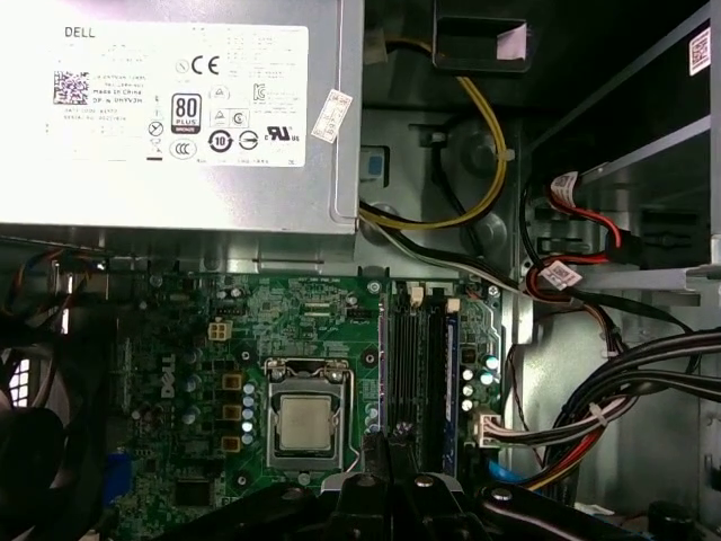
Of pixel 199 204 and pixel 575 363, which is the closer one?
pixel 199 204

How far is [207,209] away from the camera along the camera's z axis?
0.13 meters

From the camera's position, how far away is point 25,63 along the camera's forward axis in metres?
0.13

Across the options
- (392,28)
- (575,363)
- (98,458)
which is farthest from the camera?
(575,363)

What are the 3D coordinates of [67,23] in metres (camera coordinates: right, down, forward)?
(-0.087, -0.075, 0.131)

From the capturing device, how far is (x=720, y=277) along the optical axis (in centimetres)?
13.5

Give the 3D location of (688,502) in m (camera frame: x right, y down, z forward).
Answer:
(0.219, 0.150, 0.293)

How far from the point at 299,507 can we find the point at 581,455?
0.588ft

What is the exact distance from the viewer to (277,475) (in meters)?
0.26

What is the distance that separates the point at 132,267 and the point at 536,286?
0.24 metres

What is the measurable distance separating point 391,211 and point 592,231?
0.13m

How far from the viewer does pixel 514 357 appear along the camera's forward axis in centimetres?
28.7

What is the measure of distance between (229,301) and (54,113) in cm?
15.5

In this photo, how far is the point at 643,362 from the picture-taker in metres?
0.21

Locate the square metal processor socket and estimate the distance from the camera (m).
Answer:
[305,424], 0.265 m

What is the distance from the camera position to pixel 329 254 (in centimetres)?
21.8

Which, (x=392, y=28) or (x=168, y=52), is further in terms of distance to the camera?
(x=392, y=28)

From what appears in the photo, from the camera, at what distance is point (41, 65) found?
131mm
